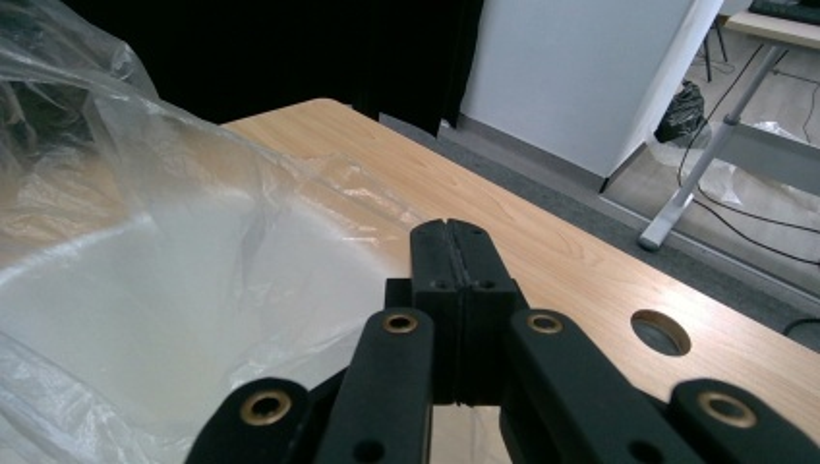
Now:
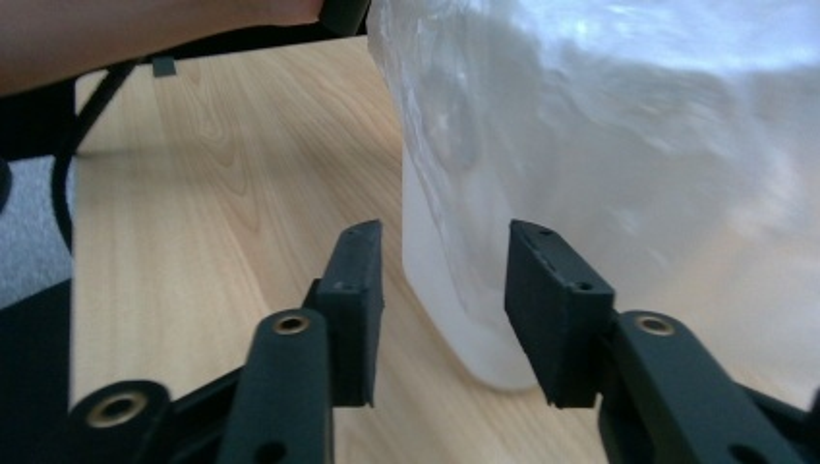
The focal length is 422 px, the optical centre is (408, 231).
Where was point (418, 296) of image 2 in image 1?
out of view
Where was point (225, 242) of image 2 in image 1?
out of view
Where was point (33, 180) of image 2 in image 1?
out of view
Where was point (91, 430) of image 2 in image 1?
on the gripper
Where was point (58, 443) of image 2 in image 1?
on the gripper
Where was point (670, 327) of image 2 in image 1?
on the gripper
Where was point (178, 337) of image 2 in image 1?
out of view
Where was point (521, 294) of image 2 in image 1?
on the gripper
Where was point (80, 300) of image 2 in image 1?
out of view
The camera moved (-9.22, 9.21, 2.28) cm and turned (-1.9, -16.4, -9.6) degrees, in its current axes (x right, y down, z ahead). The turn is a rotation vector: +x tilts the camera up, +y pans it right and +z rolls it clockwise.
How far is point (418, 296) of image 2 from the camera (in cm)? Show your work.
Same point in image 1: out of view, so can't triangulate
Depth ≈ 22.9 cm
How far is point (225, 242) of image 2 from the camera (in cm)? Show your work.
Same point in image 1: out of view, so can't triangulate
Depth ≈ 25.3 cm
